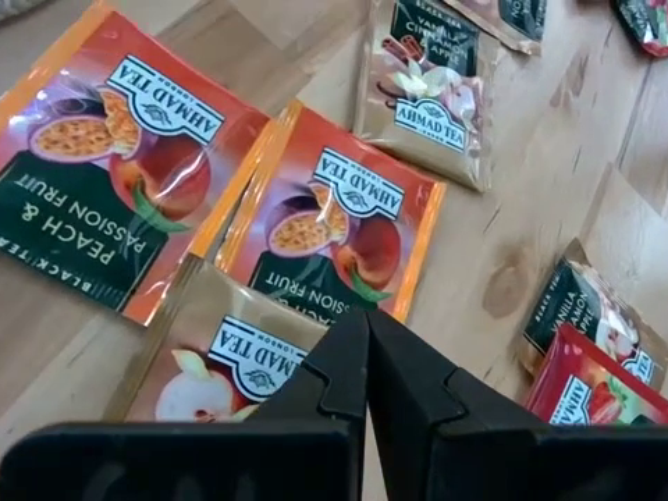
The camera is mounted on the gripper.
> To widen the gap between the orange peach-and-passion-fruit tea sachet @ [93, 178] and the red strawberry sachet @ [587, 391] by moving only the orange peach-and-passion-fruit tea sachet @ [93, 178], should it be shoved right or left in the image?
Left.
> In Hebrew reading order, which of the orange peach-and-passion-fruit tea sachet @ [93, 178] or the red strawberry sachet @ [587, 391] would be read last?
The orange peach-and-passion-fruit tea sachet.
